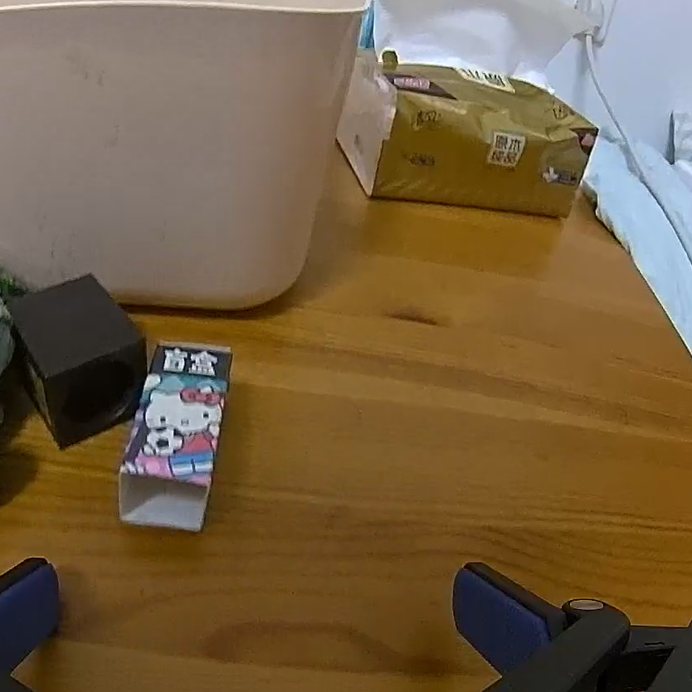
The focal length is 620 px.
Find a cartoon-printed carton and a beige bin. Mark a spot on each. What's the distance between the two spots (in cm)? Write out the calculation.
Cartoon-printed carton: at (166, 471), depth ~ 15.2 cm
Beige bin: at (129, 119), depth ~ 15.8 cm
Difference in the image plane ~ 9.9 cm
Depth difference = 15.8 - 15.2 = 0.6 cm
Distance = sqrt(difference in the image plane**2 + depth difference**2) = sqrt(9.9**2 + 0.6**2) = 9.9 cm
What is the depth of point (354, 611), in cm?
15.6
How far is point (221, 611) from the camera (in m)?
0.15
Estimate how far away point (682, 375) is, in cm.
24.5
